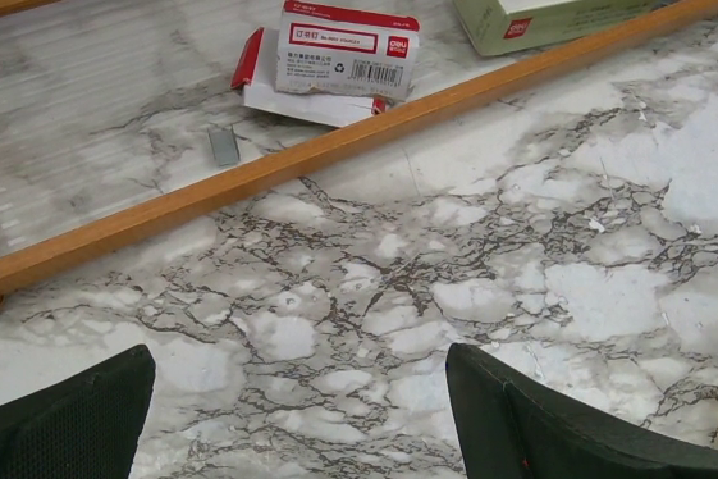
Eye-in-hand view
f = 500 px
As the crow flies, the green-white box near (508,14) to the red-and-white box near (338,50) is 10 cm.
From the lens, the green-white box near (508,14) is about 26 cm away.
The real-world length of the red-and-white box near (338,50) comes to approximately 7 cm.
